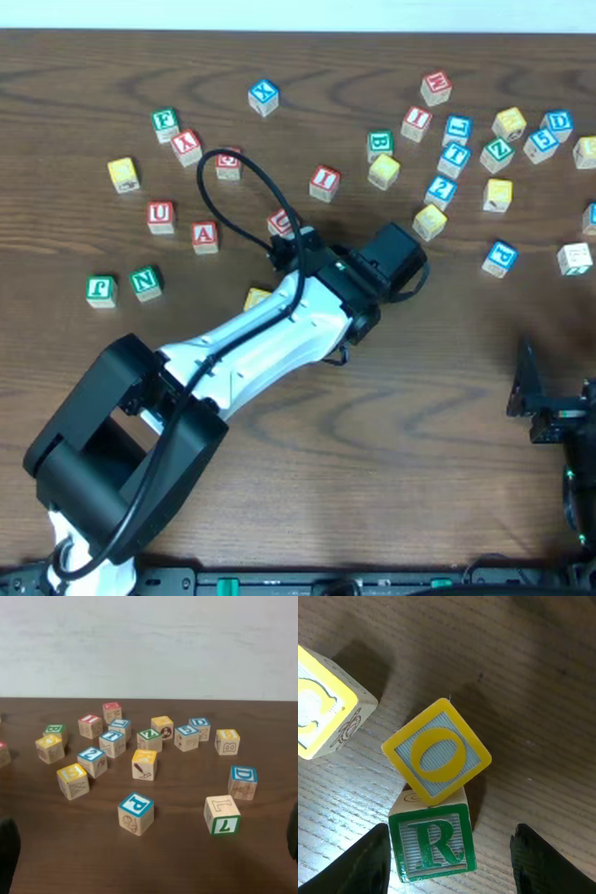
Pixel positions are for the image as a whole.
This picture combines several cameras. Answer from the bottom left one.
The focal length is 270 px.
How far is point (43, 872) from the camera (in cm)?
26.1
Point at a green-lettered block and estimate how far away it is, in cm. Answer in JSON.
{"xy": [222, 815], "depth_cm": 28.3}
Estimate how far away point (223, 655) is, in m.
0.573
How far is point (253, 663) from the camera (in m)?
0.582
